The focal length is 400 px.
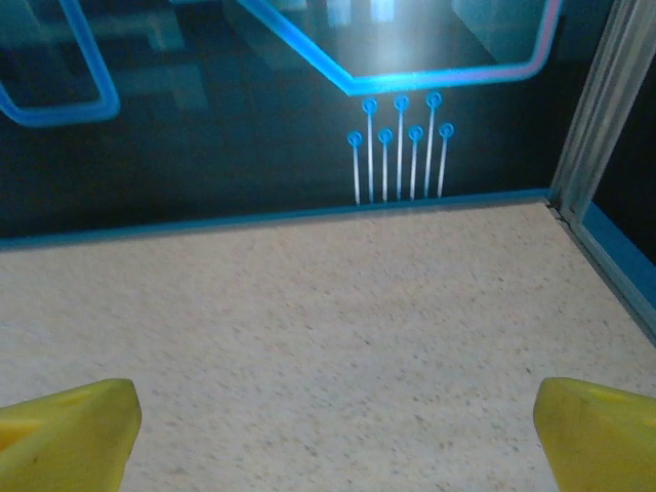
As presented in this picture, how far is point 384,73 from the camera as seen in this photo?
0.434 meters

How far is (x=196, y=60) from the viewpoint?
16.45 inches

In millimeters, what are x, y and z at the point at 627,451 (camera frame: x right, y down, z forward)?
(49, 33, 66)

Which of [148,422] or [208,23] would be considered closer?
[148,422]

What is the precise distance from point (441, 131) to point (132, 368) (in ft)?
1.370

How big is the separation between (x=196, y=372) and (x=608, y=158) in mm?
504

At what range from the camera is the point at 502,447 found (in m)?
0.288

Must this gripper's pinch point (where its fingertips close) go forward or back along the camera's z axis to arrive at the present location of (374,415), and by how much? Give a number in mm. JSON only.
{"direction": "forward", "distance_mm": 221}

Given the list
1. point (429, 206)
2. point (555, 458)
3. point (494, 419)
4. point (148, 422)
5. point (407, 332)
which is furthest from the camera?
point (429, 206)

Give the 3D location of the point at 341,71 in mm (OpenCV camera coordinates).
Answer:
(13, -193, 431)

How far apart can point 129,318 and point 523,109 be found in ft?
1.619

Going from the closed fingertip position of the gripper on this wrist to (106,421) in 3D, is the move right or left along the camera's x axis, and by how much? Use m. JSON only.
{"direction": "left", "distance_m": 0.048}

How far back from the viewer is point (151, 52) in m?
0.411

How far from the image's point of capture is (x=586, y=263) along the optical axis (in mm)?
416

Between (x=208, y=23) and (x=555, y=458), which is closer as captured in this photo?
(x=555, y=458)

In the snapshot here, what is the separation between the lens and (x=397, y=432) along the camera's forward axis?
0.303 metres

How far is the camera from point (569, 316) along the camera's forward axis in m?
0.367

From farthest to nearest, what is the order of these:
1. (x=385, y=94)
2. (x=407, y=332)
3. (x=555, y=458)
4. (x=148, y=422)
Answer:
(x=385, y=94) > (x=407, y=332) > (x=148, y=422) > (x=555, y=458)

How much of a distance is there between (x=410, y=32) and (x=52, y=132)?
0.417m

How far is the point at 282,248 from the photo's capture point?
1.554ft

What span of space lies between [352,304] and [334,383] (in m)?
0.088

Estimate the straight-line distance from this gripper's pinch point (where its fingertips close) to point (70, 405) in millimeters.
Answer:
54

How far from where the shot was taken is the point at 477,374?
332 millimetres

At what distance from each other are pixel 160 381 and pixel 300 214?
0.873ft

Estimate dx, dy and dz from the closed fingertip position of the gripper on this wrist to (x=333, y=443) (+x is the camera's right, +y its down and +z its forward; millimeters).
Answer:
(2, 110, 207)

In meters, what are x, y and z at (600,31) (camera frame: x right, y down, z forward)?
(0.280, -0.226, 0.411)

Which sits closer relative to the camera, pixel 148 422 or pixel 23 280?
pixel 148 422
